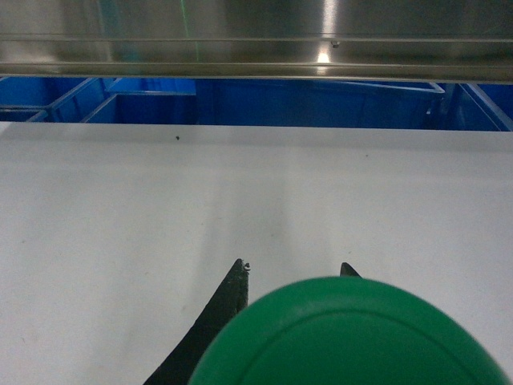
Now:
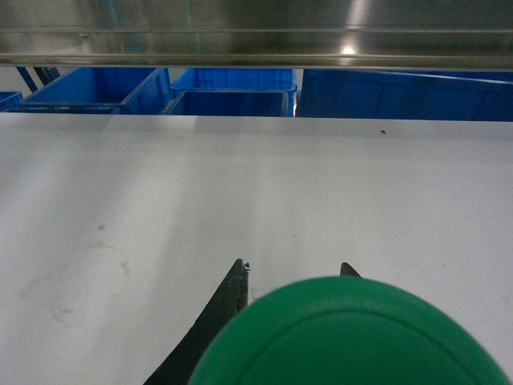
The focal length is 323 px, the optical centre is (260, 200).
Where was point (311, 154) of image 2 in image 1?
[92, 160]
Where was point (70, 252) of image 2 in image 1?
out of view
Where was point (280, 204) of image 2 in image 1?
[29, 209]
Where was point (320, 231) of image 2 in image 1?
[48, 236]
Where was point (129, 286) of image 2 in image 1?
out of view
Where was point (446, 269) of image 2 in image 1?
[143, 275]
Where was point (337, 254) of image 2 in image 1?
[48, 259]
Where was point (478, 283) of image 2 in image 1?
[164, 290]
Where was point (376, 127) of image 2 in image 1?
[174, 133]
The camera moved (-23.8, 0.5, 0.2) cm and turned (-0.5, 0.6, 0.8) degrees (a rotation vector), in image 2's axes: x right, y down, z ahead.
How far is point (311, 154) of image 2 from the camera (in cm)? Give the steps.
Match in image 1: (92, 160)
Lens distortion: small
Without the rotation = (92, 160) rotated by (0.5, -0.6, -0.8) degrees = (87, 159)
Parallax in x = 87 − 311 = -224 px
Pixels from centre = 87 − 260 = -173 px
Depth = (focal length × move right − pixels from centre × move ahead) ÷ parallax = (323 × (-23.8) − (-173) × 0.2) ÷ (-224) = (-7687.4 − (-34.6)) ÷ (-224) = -7652.8 ÷ (-224) = 34.2 cm
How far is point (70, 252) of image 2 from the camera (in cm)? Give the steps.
Match in image 1: out of view, so can't triangulate
Estimated depth ≈ 26.7 cm
